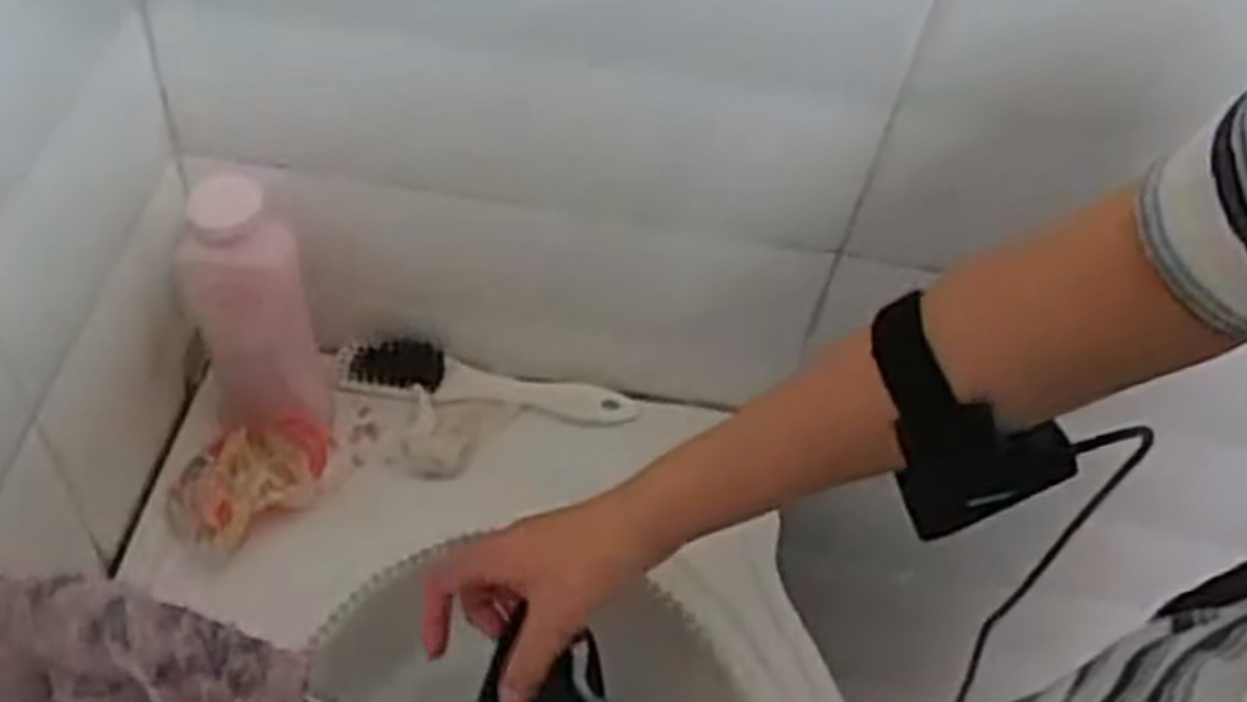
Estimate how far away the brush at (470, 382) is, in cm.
77.1
